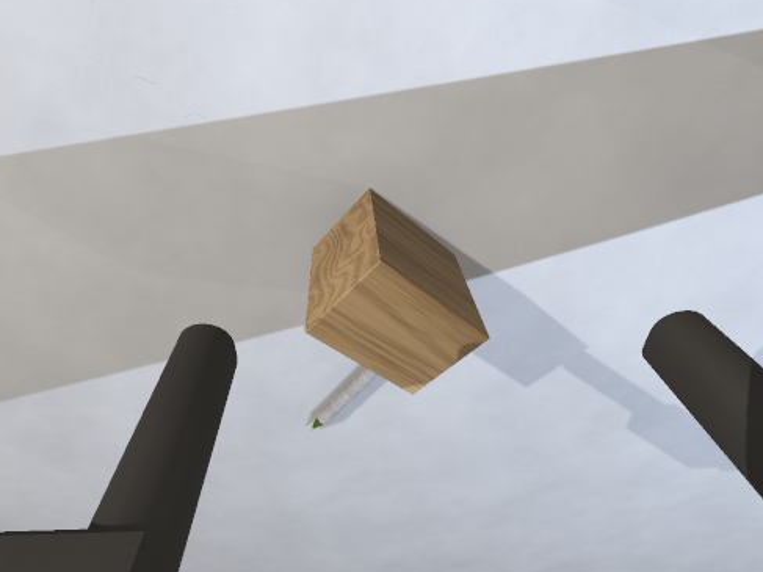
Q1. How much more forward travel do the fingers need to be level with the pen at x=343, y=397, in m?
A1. Around 0.122 m.

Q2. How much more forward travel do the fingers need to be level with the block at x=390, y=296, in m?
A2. Around 0.060 m.

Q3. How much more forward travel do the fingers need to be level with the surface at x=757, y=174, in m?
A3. Around 0.126 m.

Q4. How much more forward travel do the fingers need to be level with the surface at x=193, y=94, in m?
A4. Around 0.124 m.

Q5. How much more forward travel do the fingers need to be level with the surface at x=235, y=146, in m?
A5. Around 0.125 m.

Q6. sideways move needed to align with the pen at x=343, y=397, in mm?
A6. Left 24 mm.

